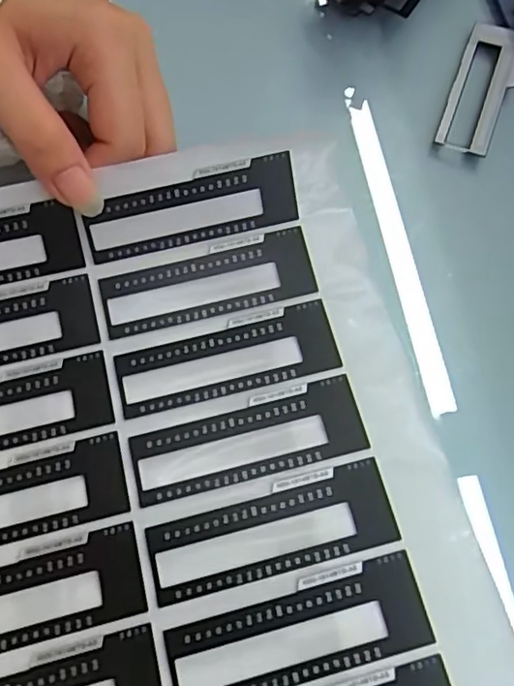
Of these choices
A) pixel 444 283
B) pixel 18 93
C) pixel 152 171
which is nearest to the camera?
pixel 18 93

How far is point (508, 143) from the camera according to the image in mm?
294

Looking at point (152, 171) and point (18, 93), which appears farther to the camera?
point (152, 171)

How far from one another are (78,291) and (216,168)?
75 mm

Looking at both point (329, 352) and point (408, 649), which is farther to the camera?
point (329, 352)

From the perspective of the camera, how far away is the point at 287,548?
22.2 centimetres

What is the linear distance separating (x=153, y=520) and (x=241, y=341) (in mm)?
74

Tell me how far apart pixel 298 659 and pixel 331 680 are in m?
0.012

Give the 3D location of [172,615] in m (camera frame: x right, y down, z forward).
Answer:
(-0.029, 0.090, 0.213)

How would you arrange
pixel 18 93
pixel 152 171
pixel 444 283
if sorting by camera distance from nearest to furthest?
pixel 18 93 < pixel 152 171 < pixel 444 283

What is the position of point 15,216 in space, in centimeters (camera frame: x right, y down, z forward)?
(-9.6, -5.0, 23.0)

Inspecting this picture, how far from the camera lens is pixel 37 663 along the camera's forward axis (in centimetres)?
20.5

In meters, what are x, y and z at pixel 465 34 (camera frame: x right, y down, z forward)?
(0.111, -0.165, 0.312)

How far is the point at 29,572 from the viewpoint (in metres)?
0.213

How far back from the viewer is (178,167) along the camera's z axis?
230 millimetres

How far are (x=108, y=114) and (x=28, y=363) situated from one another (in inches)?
3.96

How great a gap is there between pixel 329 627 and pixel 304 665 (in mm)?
14

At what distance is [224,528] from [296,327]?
0.080m

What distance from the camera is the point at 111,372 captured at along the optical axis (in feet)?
0.776

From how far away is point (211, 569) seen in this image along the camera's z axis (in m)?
0.218

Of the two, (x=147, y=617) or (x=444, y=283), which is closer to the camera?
(x=147, y=617)

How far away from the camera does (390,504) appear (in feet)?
0.748

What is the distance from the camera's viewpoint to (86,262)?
240 mm
